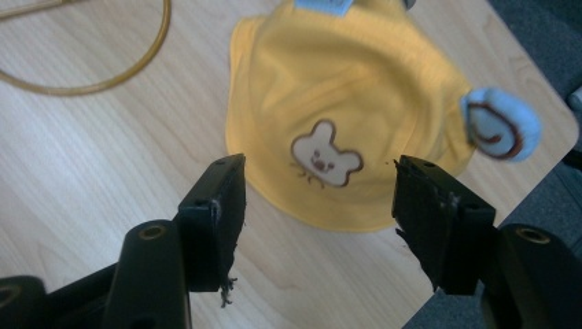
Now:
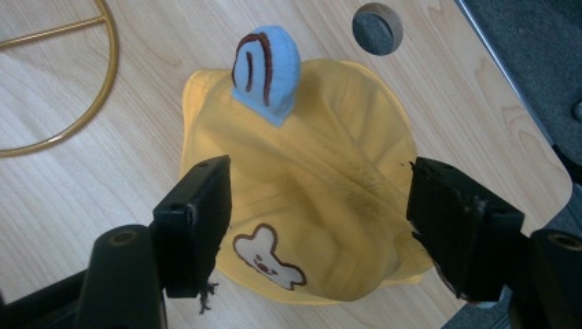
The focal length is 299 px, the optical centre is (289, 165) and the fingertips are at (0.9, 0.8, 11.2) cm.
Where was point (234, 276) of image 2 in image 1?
[280, 203]
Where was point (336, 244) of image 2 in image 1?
[391, 125]
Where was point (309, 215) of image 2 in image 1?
[364, 104]
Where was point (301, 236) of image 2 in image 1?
[358, 122]
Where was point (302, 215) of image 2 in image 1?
[358, 105]
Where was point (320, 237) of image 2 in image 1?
[376, 120]
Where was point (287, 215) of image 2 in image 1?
[345, 107]
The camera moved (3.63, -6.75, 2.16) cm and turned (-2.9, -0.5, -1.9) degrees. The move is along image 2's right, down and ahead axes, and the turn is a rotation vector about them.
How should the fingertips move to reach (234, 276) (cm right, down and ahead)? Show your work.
Same point in image 1: (280, 203)
Lens distortion: small
Without the rotation = (280, 203) rotated by (2.9, 0.5, 1.9) degrees = (282, 187)
Shift in y = 187 - 276 = -89 px
Pixels from centre = 187 - 165 = 22 px
Depth = (focal length × move down - pixels from centre × move ahead) / shift = (299 × (-6.75) - 22 × 2.16) / (-89) = (-2018.25 - 47.52) / (-89) = -2065.77 / (-89) = 23.2 cm
Right of the camera = (x - centre x) × depth / focal length = (234 - 289) × 23.2 / 299 = -4.3 cm
Down from the camera = (y - centre y) × depth / focal length = (276 - 165) × 23.2 / 299 = 8.6 cm
From the fingertips = (right, down, depth) - fingertips = (-4.3, 8.6, 23.2) - (0.9, 0.8, 11.2) = (-5.2, 7.8, 12.0) cm
Between the fingers? no
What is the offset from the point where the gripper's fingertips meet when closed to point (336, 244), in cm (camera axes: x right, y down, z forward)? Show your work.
Same point in image 1: (391, 125)
Lens distortion: small
Without the rotation = (391, 125) rotated by (2.9, 0.5, 1.9) degrees = (396, 113)
Shift in y = 113 - 244 = -131 px
Pixels from centre = 113 - 165 = -52 px
Depth = (focal length × move down - pixels from centre × move ahead) / shift = (299 × (-6.75) - (-52) × 2.16) / (-131) = (-2018.25 - (-112.32)) / (-131) = -1905.93 / (-131) = 14.5 cm
Right of the camera = (x - centre x) × depth / focal length = (336 - 289) × 14.5 / 299 = 2.3 cm
Down from the camera = (y - centre y) × depth / focal length = (244 - 165) × 14.5 / 299 = 3.8 cm
From the fingertips = (right, down, depth) - fingertips = (2.3, 3.8, 14.5) - (0.9, 0.8, 11.2) = (1.4, 3.0, 3.3) cm
Between the fingers? no
